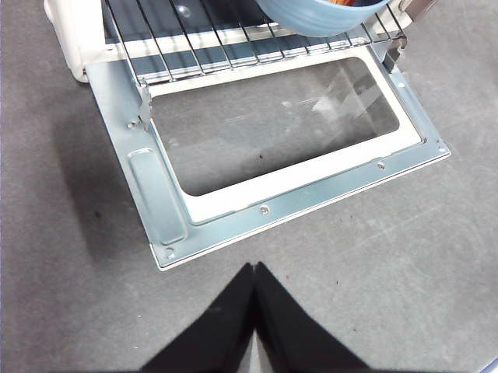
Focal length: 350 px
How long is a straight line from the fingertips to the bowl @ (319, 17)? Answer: approximately 210 mm
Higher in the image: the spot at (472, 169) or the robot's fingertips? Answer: the spot at (472, 169)
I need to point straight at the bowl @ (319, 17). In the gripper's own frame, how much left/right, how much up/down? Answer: right 46 mm, then up 96 mm
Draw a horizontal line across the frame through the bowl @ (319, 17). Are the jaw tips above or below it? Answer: below
